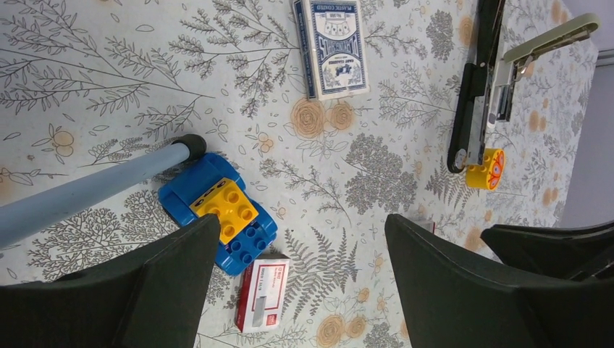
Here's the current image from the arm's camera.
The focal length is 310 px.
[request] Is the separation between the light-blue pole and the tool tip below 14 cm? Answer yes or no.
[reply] yes
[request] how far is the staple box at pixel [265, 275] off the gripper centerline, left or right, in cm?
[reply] 3.6 cm to the left
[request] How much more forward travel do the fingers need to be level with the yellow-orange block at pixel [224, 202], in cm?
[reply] 3.8 cm
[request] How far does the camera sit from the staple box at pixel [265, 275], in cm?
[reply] 27.7 cm
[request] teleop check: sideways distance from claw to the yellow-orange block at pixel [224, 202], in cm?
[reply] 5.3 cm to the left
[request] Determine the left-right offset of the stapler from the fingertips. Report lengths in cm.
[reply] 25.0 cm to the right
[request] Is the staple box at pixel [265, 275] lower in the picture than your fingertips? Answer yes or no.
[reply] yes
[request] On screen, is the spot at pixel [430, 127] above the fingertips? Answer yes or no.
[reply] yes
